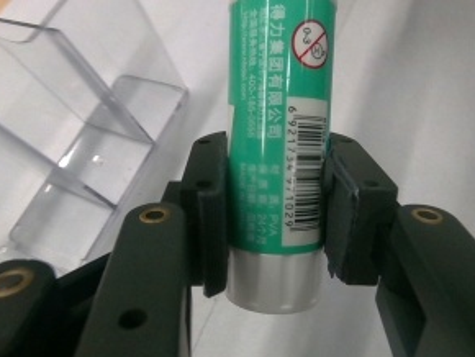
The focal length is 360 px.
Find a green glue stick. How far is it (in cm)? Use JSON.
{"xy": [282, 28], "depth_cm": 8.3}
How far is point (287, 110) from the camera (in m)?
0.087
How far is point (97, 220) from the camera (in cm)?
18.2
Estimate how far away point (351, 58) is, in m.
0.193
